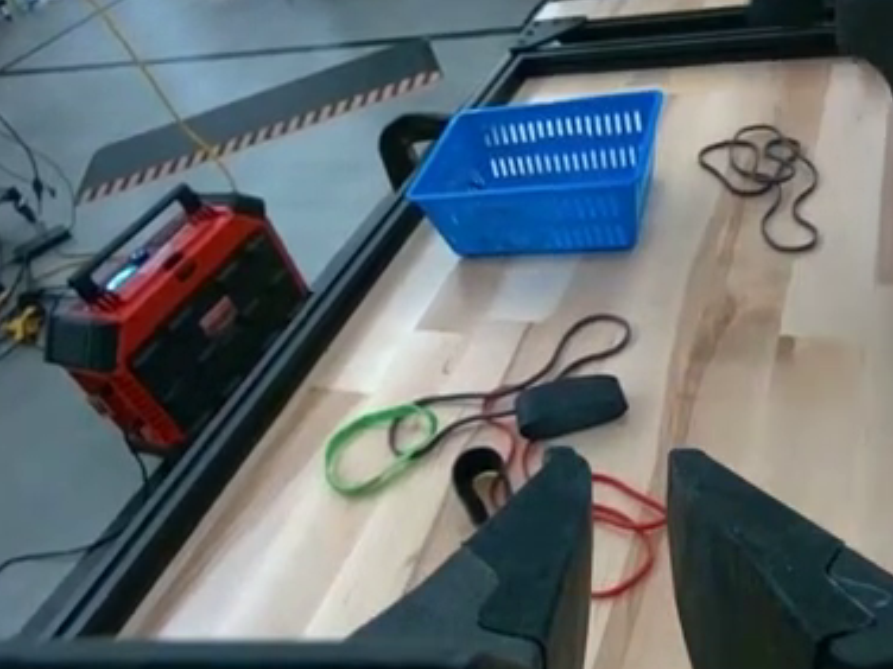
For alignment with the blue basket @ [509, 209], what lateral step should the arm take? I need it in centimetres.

Maybe 4.3 centimetres to the left.

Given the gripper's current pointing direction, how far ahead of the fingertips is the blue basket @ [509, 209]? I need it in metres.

It's 0.380 metres.

